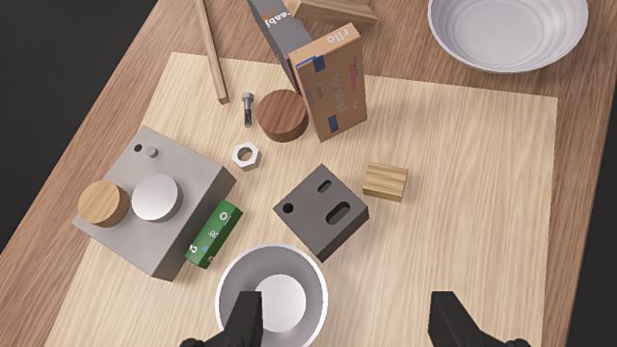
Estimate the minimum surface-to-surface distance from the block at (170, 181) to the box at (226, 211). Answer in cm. 0.6
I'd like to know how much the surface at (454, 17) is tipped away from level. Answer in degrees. 31
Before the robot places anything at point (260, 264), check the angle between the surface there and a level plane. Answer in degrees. 52
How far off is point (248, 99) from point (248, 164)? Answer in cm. 7.9
